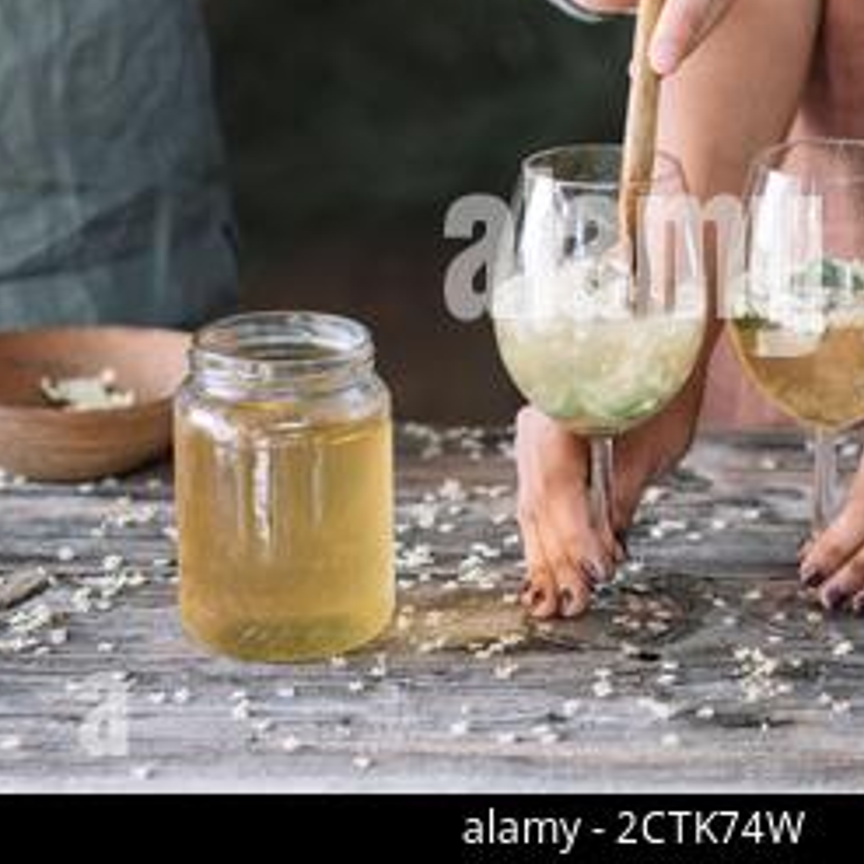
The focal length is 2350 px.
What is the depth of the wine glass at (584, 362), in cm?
147.1
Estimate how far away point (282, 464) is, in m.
1.487
